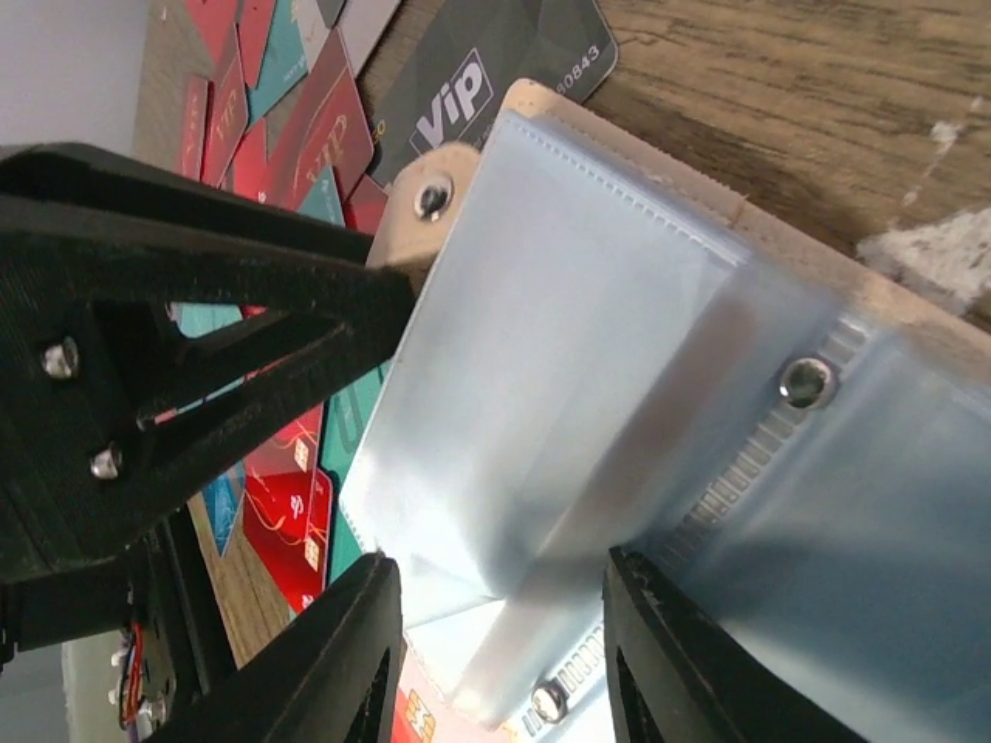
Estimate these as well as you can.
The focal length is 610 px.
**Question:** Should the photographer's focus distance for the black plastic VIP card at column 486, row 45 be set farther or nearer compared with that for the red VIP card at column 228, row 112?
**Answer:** nearer

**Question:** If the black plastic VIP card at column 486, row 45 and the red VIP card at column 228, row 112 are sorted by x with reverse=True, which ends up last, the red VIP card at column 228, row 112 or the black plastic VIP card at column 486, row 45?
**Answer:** the red VIP card

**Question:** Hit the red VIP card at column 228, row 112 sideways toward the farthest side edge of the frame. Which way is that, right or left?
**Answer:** right

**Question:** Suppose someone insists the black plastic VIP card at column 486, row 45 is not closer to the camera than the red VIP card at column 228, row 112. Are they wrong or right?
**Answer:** wrong

